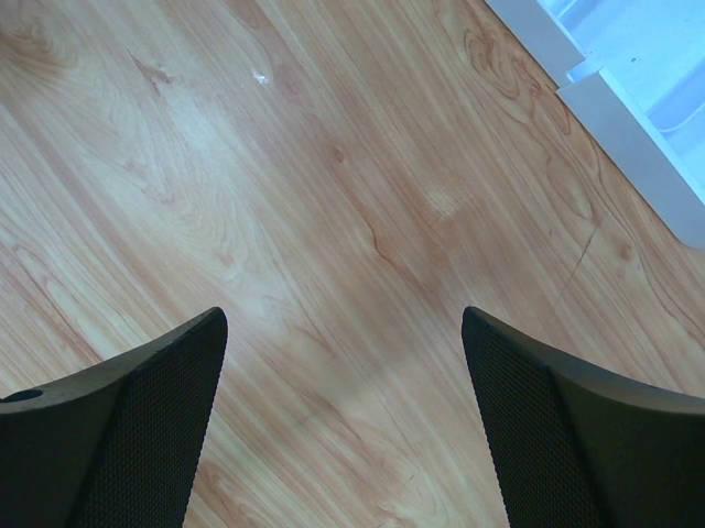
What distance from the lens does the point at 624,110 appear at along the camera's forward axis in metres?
0.204

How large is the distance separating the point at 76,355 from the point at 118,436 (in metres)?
0.224

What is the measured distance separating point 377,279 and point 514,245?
85 mm

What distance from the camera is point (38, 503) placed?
62mm

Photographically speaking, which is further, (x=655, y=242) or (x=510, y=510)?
(x=655, y=242)

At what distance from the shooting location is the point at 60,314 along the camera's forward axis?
0.847 ft

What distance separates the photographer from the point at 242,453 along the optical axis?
27.5cm

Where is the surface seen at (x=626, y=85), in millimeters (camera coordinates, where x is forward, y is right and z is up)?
(235, 155, 99)

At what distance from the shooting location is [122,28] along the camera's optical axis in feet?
0.761

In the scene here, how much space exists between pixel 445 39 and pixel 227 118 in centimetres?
13.0

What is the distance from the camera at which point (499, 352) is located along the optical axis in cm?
11.6

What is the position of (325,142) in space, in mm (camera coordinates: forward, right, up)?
(244, -13, 68)

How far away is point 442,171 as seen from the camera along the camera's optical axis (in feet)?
0.811

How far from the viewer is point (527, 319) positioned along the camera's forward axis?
26.3cm

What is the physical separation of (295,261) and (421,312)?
3.24 inches

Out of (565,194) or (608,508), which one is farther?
(565,194)

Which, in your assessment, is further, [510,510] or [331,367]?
[331,367]

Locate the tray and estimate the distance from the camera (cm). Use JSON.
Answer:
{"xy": [616, 111], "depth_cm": 20.8}
